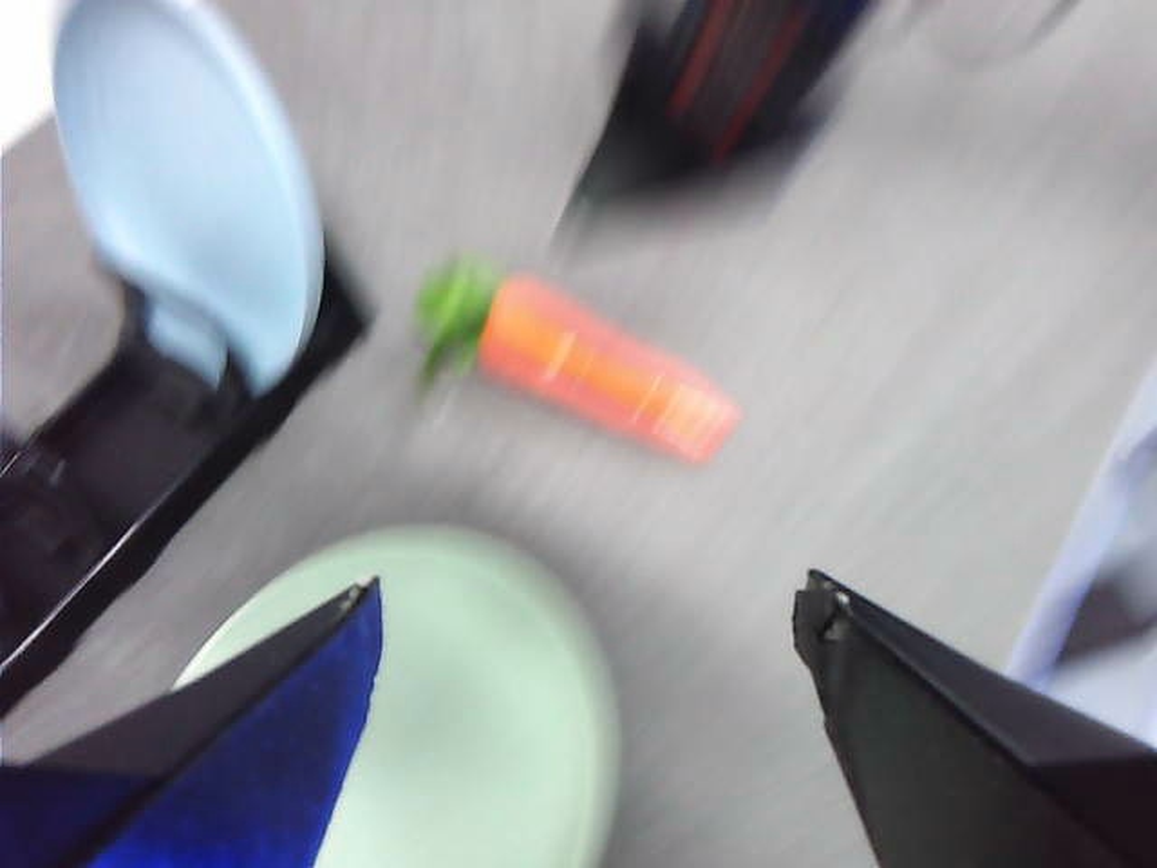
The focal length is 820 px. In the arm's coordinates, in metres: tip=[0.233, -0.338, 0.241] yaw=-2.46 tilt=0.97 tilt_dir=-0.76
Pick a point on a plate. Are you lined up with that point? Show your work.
Plate: pixel (454, 707)
Going straight down, the gripper lands at: (708, 831)
Offset right in the picture ≈ -0.106 m
Offset up in the picture ≈ 0.051 m
Picture right, in the arm's axes = (cos(yaw), sin(yaw)) = (cos(-2.46), sin(-2.46)) = (-0.777, -0.630)
Picture up, in the arm's axes = (-sin(yaw), cos(yaw)) = (0.630, -0.777)
Move = offset right × picture right + offset up × picture up = -0.106 × (-0.777, -0.630) + 0.051 × (0.630, -0.777) = (0.114, 0.027) m
Target = tip + move = (0.233, -0.338) + (0.114, 0.027) = (0.347, -0.311) m
Distance to move = √(0.114² + 0.027²) = 0.117 m
Lined up (within 0.02 m)? 0.117 ≥ 0.02, so no
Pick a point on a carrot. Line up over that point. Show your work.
Carrot: pixel (597, 371)
Going straight down, the gripper lands at: (708, 831)
Offset right in the picture ≈ -0.035 m
Offset up in the picture ≈ 0.206 m
Picture right, in the arm's axes = (cos(yaw), sin(yaw)) = (cos(-2.46), sin(-2.46)) = (-0.777, -0.630)
Picture up, in the arm's axes = (-sin(yaw), cos(yaw)) = (0.630, -0.777)
Move = offset right × picture right + offset up × picture up = -0.035 × (-0.777, -0.630) + 0.206 × (0.630, -0.777) = (0.157, -0.138) m
Target = tip + move = (0.233, -0.338) + (0.157, -0.138) = (0.390, -0.476) m
Distance to move = √(0.157² + (-0.138)²) = 0.209 m
Already lined up (within 0.02 m)? 0.209 ≥ 0.02, so no
